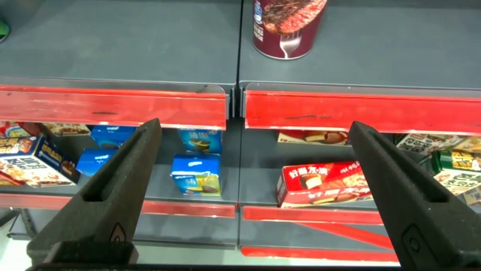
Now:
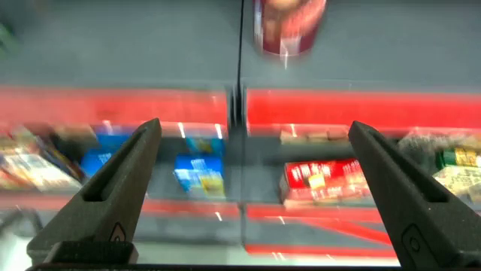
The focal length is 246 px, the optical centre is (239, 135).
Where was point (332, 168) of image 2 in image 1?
[330, 171]
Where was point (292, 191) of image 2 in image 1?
[290, 194]
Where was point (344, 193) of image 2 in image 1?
[341, 196]
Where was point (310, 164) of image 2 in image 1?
[307, 167]
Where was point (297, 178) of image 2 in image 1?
[294, 181]
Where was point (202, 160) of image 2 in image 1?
[200, 162]
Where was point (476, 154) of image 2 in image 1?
[473, 158]
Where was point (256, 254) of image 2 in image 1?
[252, 256]
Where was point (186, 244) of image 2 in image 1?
[181, 245]
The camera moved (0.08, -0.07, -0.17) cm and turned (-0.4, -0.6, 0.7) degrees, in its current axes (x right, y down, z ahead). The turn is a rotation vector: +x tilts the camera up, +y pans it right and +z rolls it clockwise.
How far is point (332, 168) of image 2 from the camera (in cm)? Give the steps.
In image 1: (330, 171)
Lens distortion: small
Without the rotation = (330, 171) rotated by (0.4, 0.6, -0.7) degrees = (333, 168)
Shift in x = 333 - 332 = 1 px, too small to triangulate
Depth: about 46.1 cm
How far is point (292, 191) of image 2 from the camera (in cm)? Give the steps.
In image 1: (290, 194)
Lens distortion: small
Without the rotation = (290, 194) rotated by (0.4, 0.6, -0.7) degrees = (293, 192)
Shift in x = 293 - 292 = 1 px, too small to triangulate
Depth: about 44.4 cm
